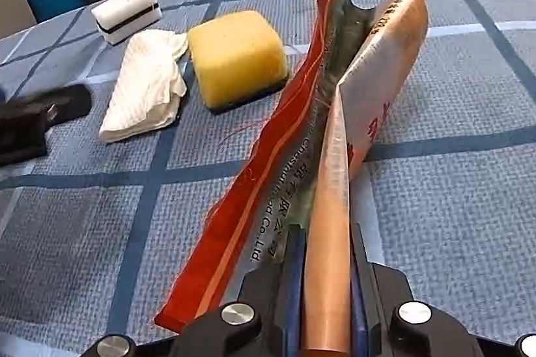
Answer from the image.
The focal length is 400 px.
Which way, leftward or rightward in the camera's view, must the white tissue near (149,90) be slid to knock into the yellow sponge near (236,52)?
[1] leftward
[2] rightward
[2]
Suppose someone rolled the white tissue near (149,90) directly at the yellow sponge near (236,52). Would it head toward the left or right of the photo?
[1] left
[2] right
[2]
